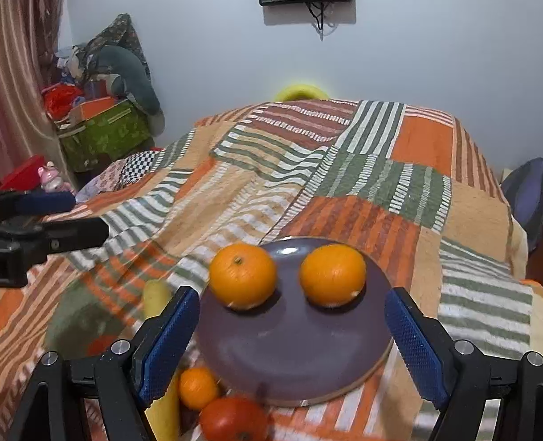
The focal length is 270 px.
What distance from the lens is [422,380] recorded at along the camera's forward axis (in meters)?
0.068

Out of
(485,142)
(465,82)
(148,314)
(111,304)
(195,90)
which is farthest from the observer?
(195,90)

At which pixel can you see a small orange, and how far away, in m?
(197, 387), 0.179 m

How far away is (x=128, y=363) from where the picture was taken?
0.069 metres

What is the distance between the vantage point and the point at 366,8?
0.849m

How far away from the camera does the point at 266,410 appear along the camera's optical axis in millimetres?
183

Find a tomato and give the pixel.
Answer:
(234, 425)

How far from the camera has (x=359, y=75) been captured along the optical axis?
1061 mm

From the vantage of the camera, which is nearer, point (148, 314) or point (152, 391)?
point (152, 391)

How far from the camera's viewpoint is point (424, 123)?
489mm

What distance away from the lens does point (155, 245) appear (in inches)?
13.80

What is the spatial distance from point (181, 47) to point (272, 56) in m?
0.520

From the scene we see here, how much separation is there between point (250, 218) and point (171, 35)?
1.387 metres

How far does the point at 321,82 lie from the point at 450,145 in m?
0.865

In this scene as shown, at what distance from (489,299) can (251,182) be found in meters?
0.376

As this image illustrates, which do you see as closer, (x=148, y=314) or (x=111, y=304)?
(x=148, y=314)

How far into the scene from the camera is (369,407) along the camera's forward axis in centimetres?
17.1

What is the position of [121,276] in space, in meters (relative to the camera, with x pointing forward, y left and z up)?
(0.320, 0.199, -0.073)

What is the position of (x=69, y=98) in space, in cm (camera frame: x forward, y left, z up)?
(118.6, 121.1, 71.4)
